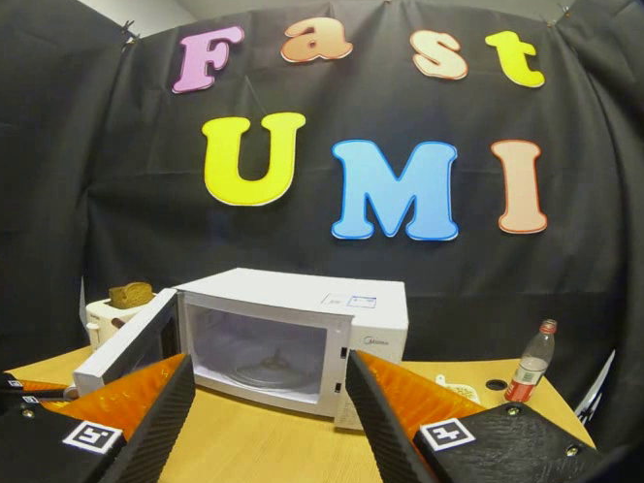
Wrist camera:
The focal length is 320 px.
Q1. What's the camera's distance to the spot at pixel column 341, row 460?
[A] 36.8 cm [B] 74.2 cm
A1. [A]

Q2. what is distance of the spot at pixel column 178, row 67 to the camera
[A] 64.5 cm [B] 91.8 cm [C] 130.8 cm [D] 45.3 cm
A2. [B]

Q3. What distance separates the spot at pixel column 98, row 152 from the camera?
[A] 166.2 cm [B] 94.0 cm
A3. [B]

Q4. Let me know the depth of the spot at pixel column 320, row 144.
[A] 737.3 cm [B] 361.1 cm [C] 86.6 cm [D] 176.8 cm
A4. [C]

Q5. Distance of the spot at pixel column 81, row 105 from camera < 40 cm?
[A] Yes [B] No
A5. [B]

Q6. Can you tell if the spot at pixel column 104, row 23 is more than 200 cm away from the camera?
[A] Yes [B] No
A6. [B]

